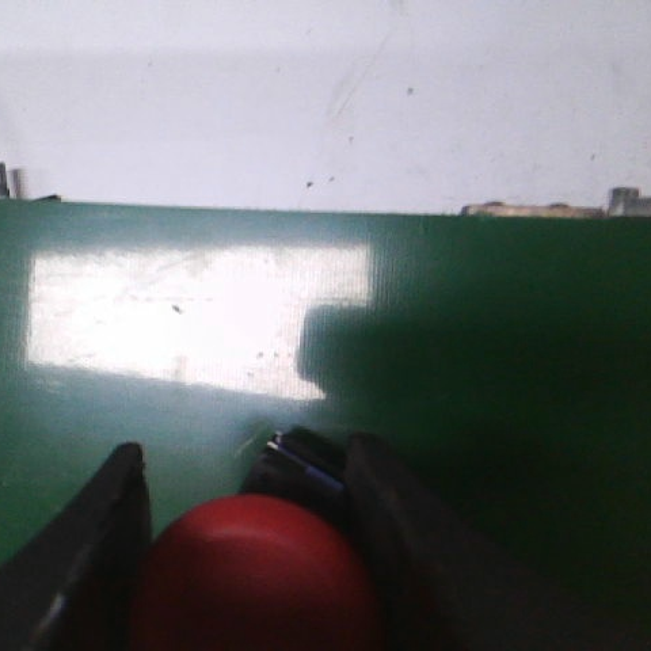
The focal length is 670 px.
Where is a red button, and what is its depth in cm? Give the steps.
Position in the image: (257, 577)
Opposite edges: (141, 572), (366, 572)
Size in pixels = 366 − 141 = 225 px
Actual size ≈ 3.2 cm
Distance = focal length × actual size / size in pixels = 670 × 3.2 / 225 = 9.5 cm
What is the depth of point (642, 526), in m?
0.15
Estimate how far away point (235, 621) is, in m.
0.09
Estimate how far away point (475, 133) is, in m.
0.24
